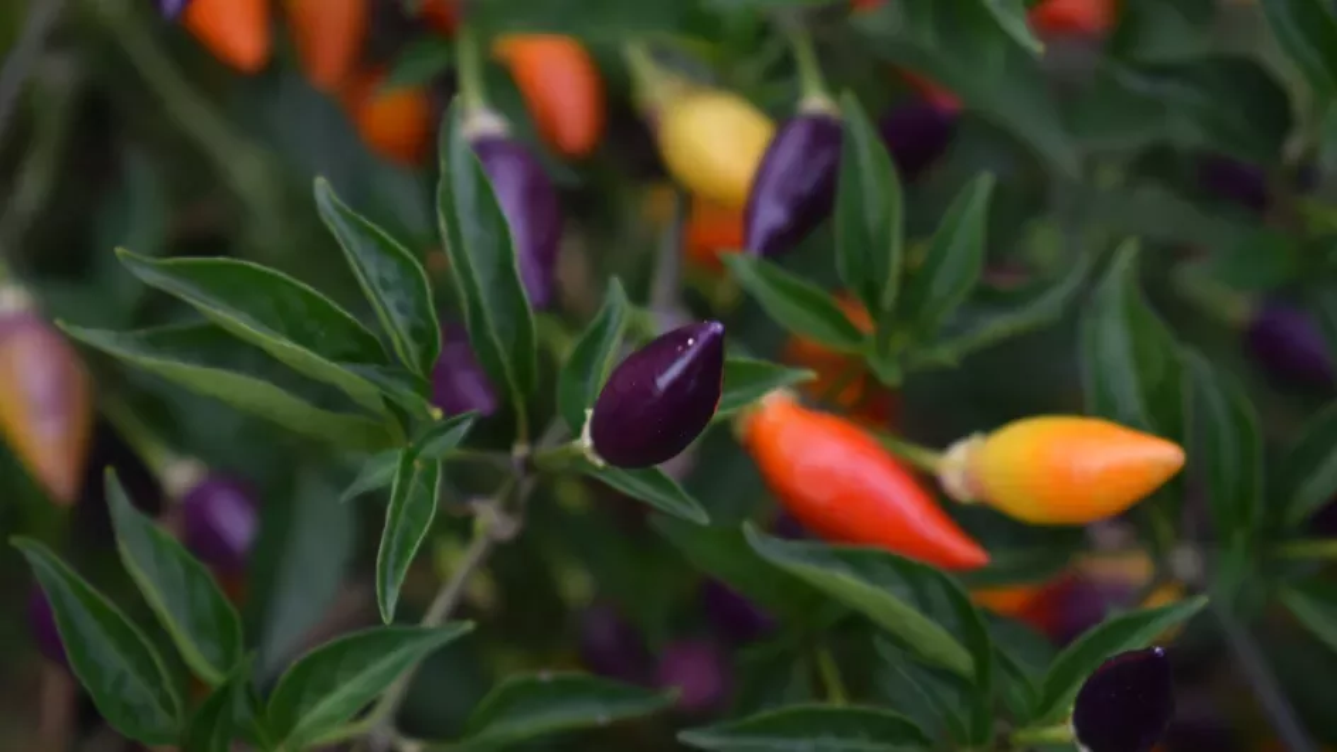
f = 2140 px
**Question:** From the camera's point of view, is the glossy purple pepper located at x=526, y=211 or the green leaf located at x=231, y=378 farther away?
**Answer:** The glossy purple pepper.

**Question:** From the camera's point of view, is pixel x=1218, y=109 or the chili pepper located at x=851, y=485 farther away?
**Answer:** Pixel x=1218, y=109.

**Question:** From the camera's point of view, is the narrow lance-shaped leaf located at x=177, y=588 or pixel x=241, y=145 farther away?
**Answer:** Pixel x=241, y=145.

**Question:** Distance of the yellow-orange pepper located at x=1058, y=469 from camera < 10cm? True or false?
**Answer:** false

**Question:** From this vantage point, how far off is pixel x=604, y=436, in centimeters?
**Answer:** Around 19.9cm.

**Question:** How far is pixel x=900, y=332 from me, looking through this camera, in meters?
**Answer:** Roughly 0.237m from the viewpoint.

